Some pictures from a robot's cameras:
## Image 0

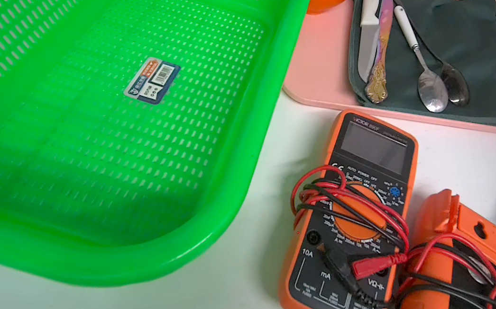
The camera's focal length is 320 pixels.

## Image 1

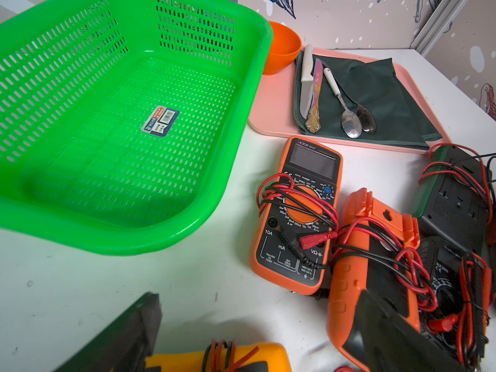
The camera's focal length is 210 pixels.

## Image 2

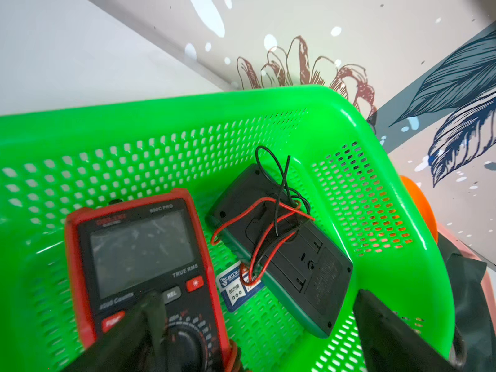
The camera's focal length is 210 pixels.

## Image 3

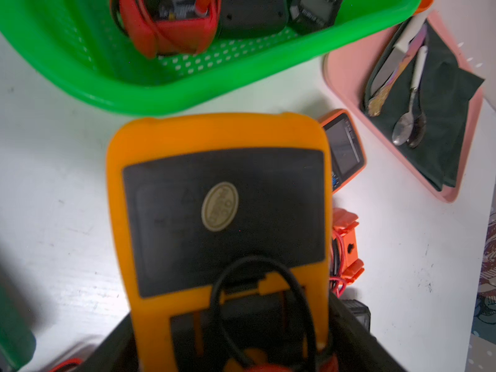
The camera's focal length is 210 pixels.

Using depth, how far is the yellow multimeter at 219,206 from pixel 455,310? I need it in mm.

627 millimeters.

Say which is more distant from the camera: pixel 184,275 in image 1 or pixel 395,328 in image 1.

Pixel 184,275 in image 1.

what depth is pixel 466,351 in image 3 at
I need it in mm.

470 millimeters.

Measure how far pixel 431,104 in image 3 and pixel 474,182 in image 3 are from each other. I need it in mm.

231 millimeters.

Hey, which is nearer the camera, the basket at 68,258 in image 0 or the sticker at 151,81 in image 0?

The basket.

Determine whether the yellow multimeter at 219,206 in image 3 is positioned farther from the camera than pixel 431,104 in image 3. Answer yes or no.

No.

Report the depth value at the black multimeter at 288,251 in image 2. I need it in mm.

208 millimeters.

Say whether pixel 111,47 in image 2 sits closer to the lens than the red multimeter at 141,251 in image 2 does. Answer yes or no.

No.

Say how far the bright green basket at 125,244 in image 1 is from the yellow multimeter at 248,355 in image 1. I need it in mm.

115 millimeters.

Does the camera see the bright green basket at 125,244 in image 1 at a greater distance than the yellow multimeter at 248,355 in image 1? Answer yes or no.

No.

